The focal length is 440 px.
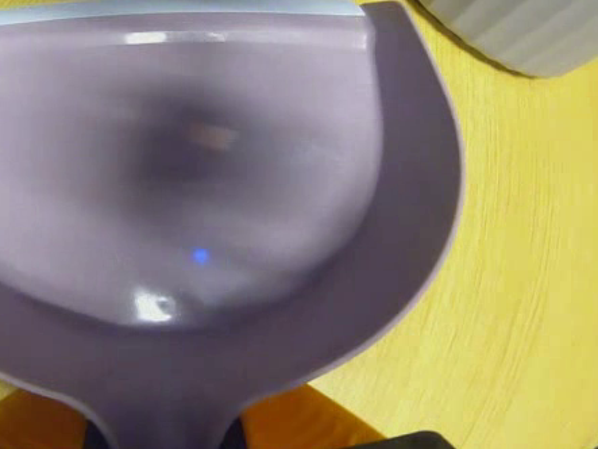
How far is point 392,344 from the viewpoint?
0.632 ft

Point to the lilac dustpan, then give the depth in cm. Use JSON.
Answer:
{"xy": [161, 165], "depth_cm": 14.9}

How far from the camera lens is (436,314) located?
0.664ft

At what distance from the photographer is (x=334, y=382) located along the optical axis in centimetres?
18.1

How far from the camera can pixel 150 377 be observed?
0.117m

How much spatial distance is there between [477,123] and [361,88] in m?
0.095

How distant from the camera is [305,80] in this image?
0.165 metres

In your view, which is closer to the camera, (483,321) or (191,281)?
(191,281)

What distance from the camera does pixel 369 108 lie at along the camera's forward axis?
0.570 ft

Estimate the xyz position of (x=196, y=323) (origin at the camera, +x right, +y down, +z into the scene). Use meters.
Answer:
(-0.034, 0.040, 0.147)

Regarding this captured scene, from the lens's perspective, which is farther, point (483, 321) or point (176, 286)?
point (483, 321)

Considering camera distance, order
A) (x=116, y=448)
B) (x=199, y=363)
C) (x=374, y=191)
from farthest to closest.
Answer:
1. (x=374, y=191)
2. (x=199, y=363)
3. (x=116, y=448)

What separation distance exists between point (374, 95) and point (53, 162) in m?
0.133

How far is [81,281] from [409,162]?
129mm

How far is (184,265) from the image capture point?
5.84 inches

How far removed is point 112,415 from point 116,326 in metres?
0.048

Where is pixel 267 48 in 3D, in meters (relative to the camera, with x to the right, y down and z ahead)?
(-0.009, -0.079, 0.160)

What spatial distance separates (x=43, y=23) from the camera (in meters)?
0.125
